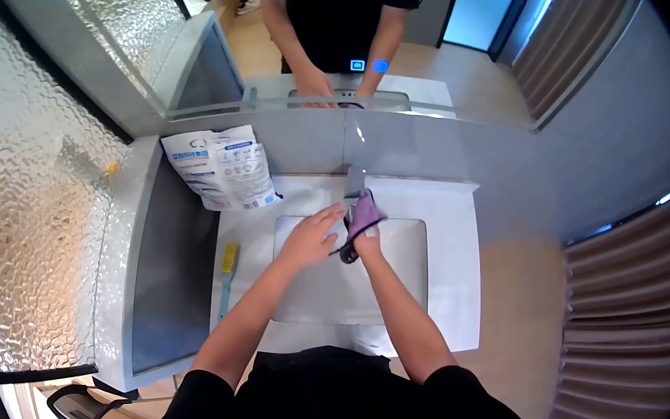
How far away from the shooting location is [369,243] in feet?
1.844

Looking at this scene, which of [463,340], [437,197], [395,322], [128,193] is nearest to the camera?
[395,322]

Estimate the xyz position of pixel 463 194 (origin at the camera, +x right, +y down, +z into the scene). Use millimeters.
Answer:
(409, -53, 778)

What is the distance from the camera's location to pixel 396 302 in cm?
45.3

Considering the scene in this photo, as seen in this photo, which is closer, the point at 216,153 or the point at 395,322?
the point at 395,322

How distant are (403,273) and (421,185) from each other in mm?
268

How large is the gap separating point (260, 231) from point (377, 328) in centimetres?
42.7

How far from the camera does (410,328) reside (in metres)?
0.406

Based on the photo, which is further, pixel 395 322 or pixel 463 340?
pixel 463 340

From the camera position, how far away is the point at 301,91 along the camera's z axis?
0.654 meters

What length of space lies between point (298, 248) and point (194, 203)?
0.485 metres

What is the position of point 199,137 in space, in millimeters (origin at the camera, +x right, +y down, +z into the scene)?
(-304, -168, 534)

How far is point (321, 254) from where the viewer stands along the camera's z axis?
509 mm

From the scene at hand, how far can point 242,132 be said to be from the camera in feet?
1.726

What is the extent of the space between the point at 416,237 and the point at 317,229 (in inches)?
14.39

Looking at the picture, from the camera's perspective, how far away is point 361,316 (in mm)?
749

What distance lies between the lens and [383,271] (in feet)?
1.666

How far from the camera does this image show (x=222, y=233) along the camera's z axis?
73.9cm

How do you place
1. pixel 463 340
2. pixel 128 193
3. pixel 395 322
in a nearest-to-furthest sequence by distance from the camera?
1. pixel 395 322
2. pixel 128 193
3. pixel 463 340

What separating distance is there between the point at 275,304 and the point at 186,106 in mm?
625

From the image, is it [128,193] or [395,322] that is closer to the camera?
[395,322]

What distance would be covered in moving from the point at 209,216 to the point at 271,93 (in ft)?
1.767

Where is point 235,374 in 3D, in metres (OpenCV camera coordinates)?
(-0.148, 0.251, 0.329)
